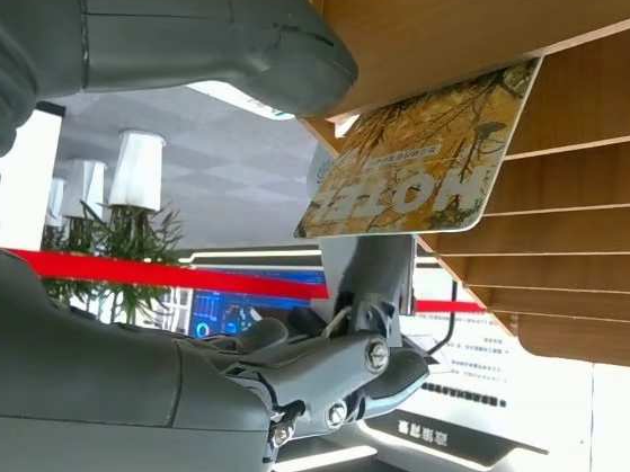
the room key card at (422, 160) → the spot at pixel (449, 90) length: 23 mm
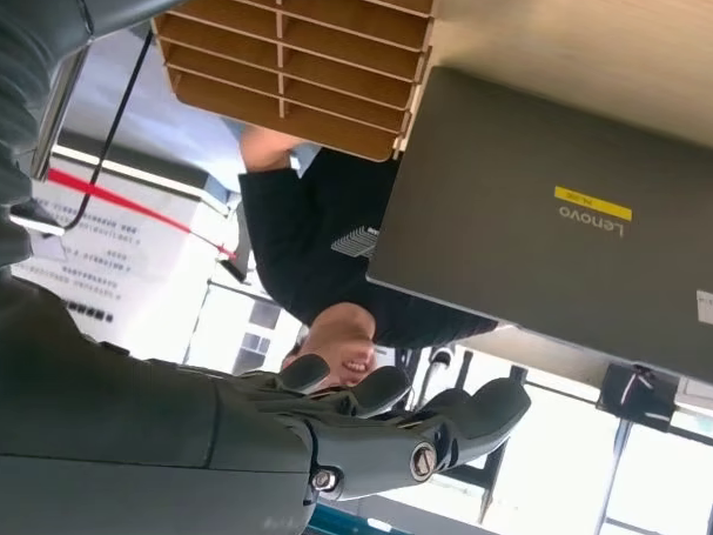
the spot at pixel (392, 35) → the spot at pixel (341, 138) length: 112 mm
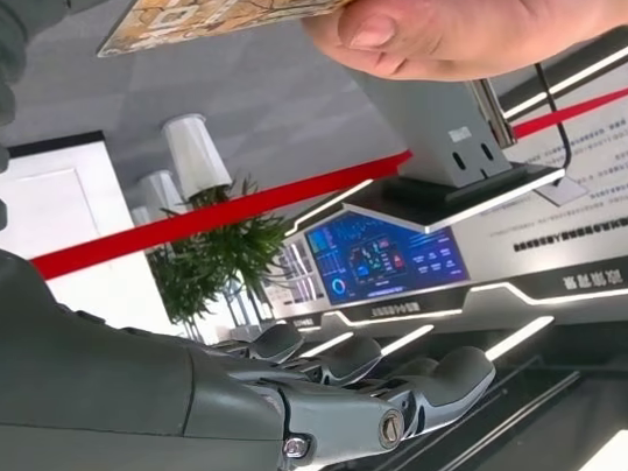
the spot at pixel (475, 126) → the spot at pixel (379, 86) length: 274 mm
